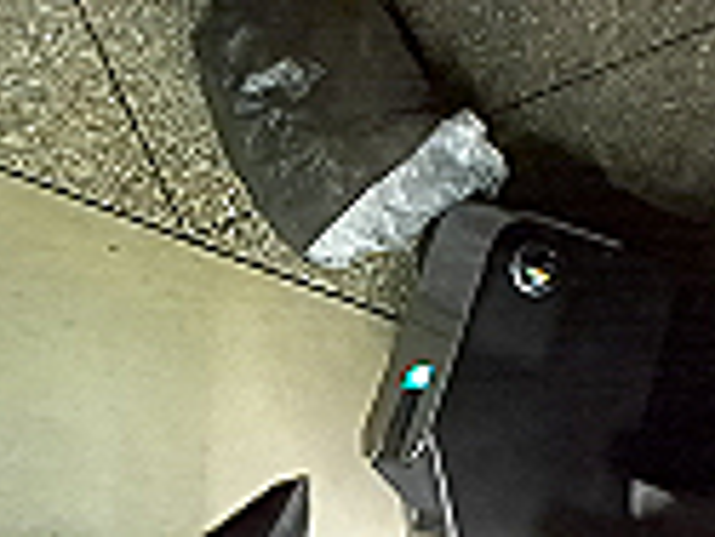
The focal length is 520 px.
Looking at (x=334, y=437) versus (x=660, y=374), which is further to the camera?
(x=334, y=437)

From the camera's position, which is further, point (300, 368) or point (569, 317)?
point (300, 368)

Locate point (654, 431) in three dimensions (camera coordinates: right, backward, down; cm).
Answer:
(31.5, -53.4, 17.3)

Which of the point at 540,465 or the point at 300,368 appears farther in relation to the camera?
the point at 300,368

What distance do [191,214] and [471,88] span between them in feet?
1.49

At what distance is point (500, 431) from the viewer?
50.0cm

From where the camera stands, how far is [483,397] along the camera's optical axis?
0.50 meters

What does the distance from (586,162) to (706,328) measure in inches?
14.19

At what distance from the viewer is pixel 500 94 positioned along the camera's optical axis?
2.558 ft

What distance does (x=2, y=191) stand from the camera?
2.381 feet

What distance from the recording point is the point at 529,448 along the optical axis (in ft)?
1.66

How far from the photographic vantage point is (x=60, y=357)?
0.76 metres

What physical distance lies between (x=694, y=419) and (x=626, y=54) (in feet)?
1.89

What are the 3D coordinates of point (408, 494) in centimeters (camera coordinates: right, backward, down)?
(5.3, -53.2, 23.3)

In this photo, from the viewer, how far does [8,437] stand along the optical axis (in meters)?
0.76

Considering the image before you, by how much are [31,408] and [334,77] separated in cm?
62.7

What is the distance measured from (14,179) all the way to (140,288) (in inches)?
8.47

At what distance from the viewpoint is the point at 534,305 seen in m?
0.51

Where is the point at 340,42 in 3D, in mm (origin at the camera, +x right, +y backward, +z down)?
(-18, -572, -249)

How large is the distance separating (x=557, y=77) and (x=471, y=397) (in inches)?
21.84

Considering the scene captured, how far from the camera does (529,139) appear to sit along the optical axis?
79.7 cm
